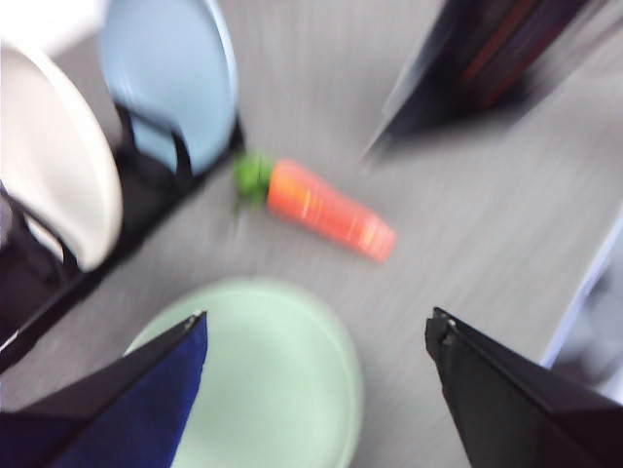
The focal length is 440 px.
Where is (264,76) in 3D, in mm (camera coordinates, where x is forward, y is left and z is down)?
(611, 75, -218)

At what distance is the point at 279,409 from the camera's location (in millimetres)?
357

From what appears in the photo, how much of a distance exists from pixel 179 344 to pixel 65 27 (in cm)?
77.5

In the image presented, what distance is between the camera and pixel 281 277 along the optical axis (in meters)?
0.428

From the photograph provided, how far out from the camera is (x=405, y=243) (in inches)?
17.23

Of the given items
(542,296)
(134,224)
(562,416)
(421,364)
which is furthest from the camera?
(134,224)

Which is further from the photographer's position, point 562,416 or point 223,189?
point 223,189

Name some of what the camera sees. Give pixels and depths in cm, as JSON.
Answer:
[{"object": "plate", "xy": [273, 370], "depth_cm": 37.6}, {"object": "carrot", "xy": [325, 211], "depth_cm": 44.6}]

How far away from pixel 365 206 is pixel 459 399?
0.361m

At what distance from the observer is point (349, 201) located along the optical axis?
1.545ft

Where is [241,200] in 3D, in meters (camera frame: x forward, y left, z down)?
(0.489, 0.085, -0.038)

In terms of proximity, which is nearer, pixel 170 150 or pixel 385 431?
pixel 385 431

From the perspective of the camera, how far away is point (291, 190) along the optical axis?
0.443 m

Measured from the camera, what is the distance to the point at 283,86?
1.951ft

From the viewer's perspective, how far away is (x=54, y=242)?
44.7cm

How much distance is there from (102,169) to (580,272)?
418 millimetres

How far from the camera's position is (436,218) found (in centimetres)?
45.0

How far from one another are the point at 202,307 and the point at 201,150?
172 mm
